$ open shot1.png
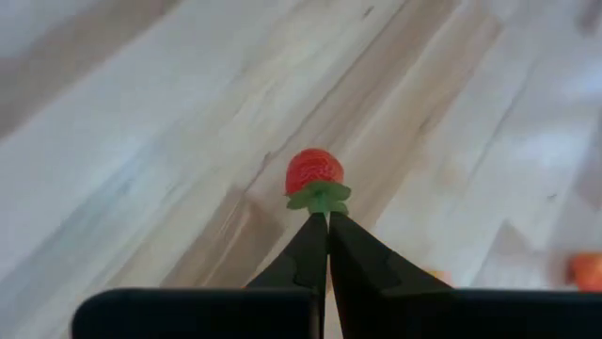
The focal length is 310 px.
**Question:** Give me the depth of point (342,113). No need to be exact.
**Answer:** about 20 cm

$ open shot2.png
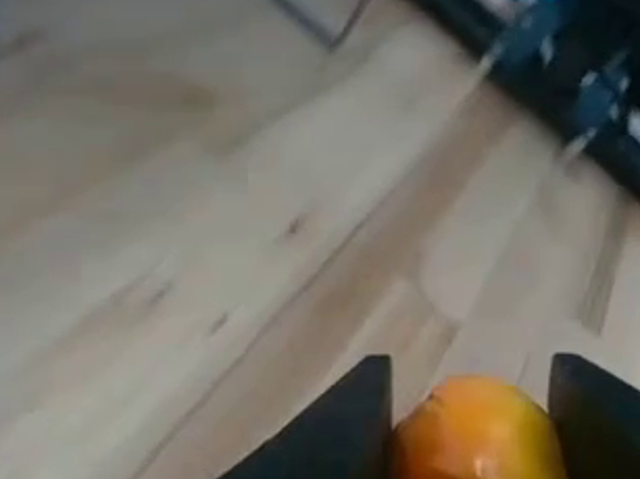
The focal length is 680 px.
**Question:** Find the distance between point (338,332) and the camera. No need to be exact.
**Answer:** about 33 cm

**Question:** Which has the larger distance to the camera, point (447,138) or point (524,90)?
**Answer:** point (524,90)

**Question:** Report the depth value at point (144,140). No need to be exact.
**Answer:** about 35 cm

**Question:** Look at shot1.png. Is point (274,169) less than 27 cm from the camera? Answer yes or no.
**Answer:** yes

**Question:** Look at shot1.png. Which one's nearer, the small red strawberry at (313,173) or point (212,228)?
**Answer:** the small red strawberry at (313,173)

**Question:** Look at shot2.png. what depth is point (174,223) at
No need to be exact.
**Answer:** about 32 cm

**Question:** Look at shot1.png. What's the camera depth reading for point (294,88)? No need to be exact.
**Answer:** about 19 cm

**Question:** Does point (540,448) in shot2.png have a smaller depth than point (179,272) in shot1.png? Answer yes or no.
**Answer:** yes

